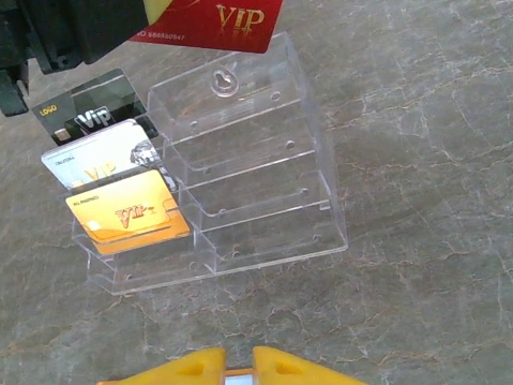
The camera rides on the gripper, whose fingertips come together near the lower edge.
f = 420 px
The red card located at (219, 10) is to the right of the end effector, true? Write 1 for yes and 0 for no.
0

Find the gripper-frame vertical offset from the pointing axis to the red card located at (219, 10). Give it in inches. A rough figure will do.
3 in up.

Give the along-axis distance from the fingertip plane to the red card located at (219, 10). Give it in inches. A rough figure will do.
Roughly 7 in.

